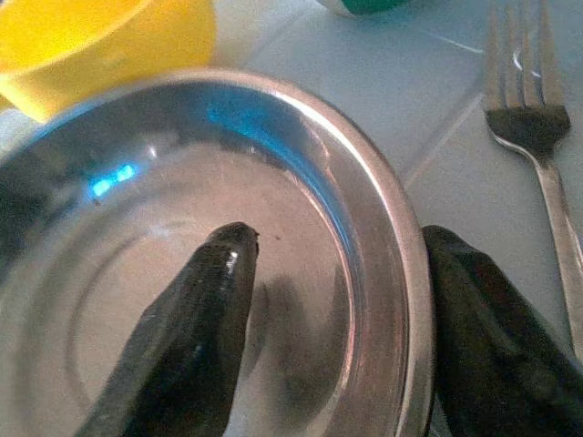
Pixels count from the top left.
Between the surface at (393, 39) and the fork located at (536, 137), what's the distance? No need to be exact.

They're about 8 centimeters apart.

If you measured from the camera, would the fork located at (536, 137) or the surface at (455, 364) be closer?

Should be the surface at (455, 364).

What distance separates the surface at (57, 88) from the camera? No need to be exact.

14 centimeters, roughly.

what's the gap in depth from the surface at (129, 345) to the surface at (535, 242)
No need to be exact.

My estimate is 4 centimeters.

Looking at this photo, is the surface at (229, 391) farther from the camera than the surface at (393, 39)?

no

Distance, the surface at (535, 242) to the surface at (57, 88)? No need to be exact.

About 17 centimeters.

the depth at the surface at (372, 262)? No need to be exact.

Approximately 9 centimeters.

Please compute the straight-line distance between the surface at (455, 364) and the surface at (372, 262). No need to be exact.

Best guess: 3 centimeters.

